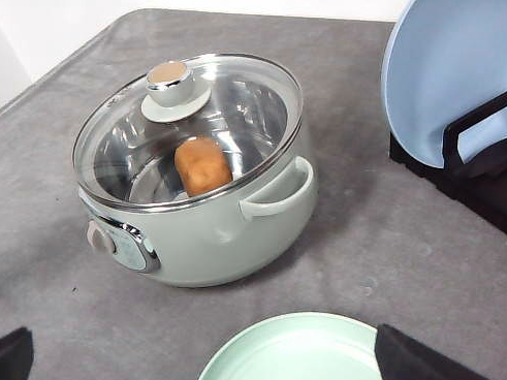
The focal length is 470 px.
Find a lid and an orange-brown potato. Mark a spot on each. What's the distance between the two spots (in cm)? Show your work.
Lid: at (238, 100), depth ≈ 53.2 cm
Orange-brown potato: at (200, 162), depth ≈ 48.7 cm
Offset across the image ≈ 8.8 cm
Depth offset = 53.2 − 48.7 = 4.5 cm
Distance = √(offset across the image² + depth offset²) = √(8.8² + 4.5²) = 9.9 cm
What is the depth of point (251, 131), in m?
0.546
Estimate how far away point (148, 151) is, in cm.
55.0
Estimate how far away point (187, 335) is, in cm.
46.7
